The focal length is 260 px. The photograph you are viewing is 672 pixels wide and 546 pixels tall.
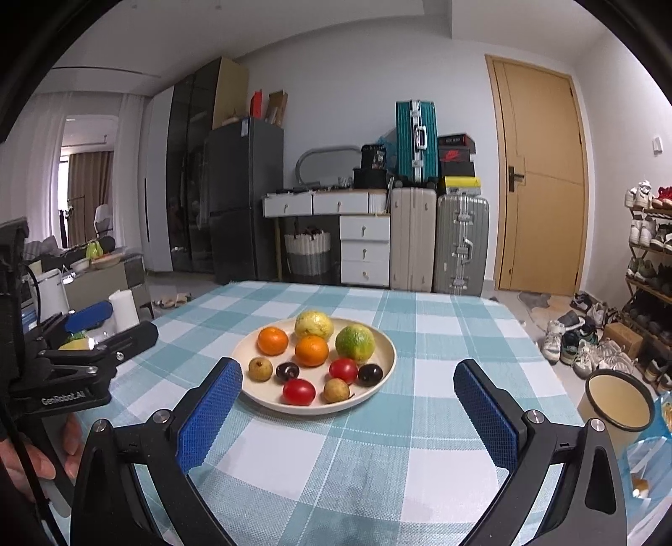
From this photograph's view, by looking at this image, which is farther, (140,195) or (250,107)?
(140,195)

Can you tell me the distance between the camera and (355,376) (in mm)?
266

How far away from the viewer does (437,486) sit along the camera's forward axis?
146 mm

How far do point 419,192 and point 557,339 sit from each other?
118.1 cm

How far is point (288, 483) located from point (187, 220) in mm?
2762

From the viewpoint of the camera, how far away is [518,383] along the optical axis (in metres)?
0.25

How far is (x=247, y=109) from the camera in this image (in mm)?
2080

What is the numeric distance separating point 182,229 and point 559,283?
3.75 m

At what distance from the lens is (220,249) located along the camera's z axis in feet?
6.76

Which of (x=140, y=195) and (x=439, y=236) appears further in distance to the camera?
(x=140, y=195)

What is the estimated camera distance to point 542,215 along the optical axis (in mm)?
1655

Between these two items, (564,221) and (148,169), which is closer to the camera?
(564,221)

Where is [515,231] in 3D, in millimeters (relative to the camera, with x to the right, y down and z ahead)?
(1394, -493, 1787)

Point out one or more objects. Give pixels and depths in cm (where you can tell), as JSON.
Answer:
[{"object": "trash bin", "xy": [618, 403]}, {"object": "green citrus", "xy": [355, 343], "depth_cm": 28.7}, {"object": "blue-and-white checked cloth", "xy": [378, 462], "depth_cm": 17.5}, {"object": "yellow fruit", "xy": [314, 324], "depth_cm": 33.3}, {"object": "cream plate", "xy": [364, 393]}]

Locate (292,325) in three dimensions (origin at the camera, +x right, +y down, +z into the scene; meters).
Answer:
(-0.083, 0.052, 0.377)

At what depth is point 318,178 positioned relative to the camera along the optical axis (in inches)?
81.28

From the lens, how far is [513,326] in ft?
1.28

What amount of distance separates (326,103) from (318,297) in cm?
217.7
